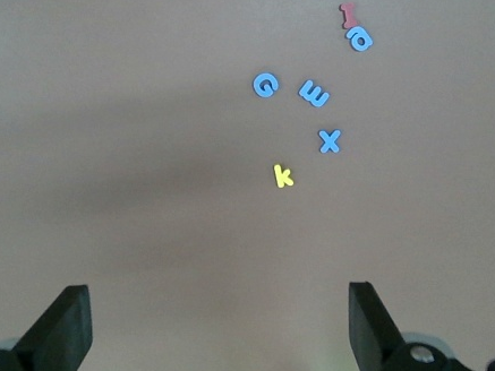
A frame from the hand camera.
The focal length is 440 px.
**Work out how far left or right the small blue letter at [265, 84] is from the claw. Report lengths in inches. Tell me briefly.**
For the small blue letter at [265, 84]: 1.4 in right.

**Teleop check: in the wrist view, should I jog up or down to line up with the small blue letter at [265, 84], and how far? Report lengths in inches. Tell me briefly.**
2.8 in up relative to the gripper axis.

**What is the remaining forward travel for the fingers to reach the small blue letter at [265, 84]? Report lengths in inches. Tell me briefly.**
Roughly 17.1 in.

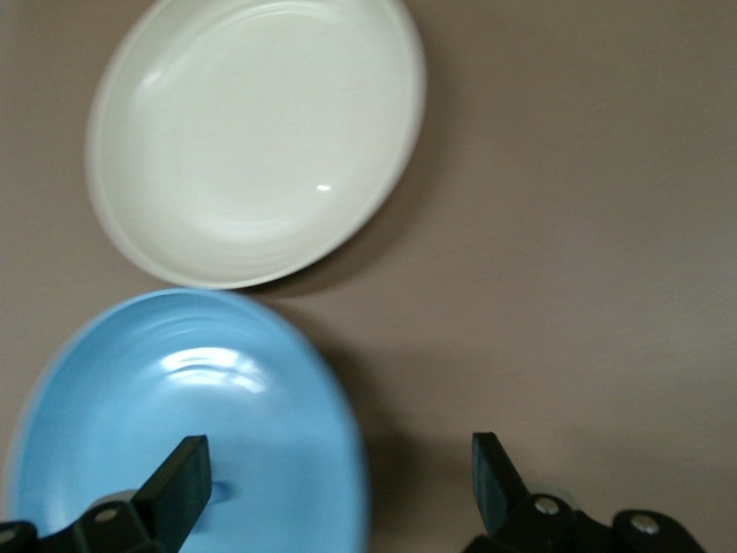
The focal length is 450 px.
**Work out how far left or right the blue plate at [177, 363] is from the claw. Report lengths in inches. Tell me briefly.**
For the blue plate at [177, 363]: 3.8 in left.

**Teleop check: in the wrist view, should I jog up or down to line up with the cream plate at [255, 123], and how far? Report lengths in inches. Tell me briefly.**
5.6 in up relative to the gripper axis.

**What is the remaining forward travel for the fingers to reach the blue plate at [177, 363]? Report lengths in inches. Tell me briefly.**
Roughly 3.5 in.

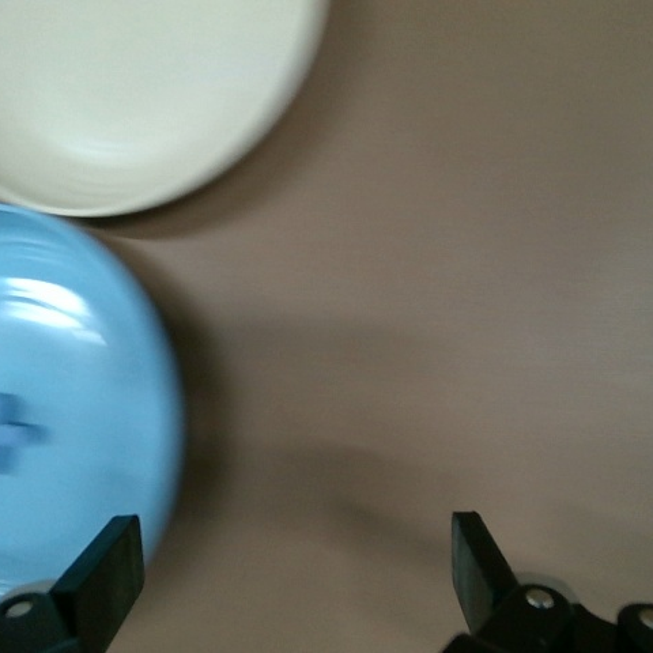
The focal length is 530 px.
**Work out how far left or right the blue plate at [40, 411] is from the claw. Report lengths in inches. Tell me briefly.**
For the blue plate: 5.1 in left.

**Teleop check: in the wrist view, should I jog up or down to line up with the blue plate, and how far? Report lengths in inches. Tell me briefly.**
0.3 in up relative to the gripper axis.

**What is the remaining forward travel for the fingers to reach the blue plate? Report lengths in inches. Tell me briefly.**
Roughly 3.7 in.

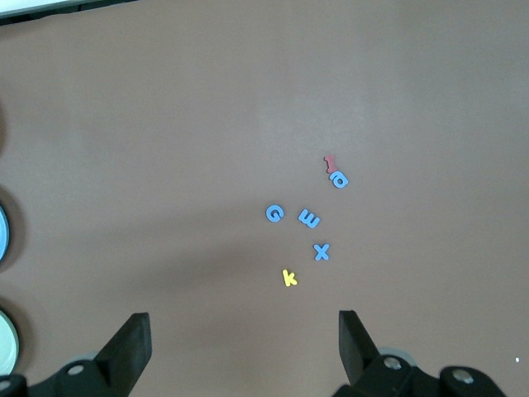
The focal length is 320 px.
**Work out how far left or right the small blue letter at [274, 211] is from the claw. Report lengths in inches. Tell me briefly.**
For the small blue letter at [274, 211]: 1.2 in right.

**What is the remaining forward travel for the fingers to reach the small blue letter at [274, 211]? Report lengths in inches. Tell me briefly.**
Roughly 17.7 in.

